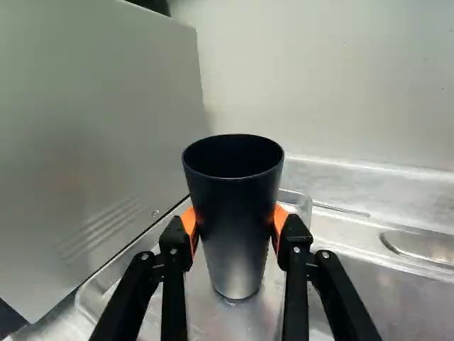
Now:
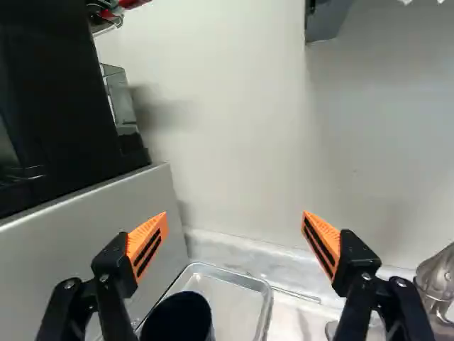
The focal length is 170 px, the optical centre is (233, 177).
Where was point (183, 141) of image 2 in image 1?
[212, 15]
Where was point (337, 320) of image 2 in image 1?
[394, 231]
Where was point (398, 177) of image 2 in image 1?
out of view
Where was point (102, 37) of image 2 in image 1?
out of view
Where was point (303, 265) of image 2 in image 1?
[353, 174]
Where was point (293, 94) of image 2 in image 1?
out of view
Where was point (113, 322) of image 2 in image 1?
on the gripper
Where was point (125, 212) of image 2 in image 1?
[144, 58]
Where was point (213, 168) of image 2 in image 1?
[250, 50]
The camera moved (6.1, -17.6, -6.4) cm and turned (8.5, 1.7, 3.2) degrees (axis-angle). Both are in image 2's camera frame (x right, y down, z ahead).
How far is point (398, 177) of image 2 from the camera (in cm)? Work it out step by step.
Match in image 1: out of view, so can't triangulate
Depth ≈ 29.7 cm
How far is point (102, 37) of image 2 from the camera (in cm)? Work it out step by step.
Match in image 1: out of view, so can't triangulate
Depth ≈ 42.8 cm
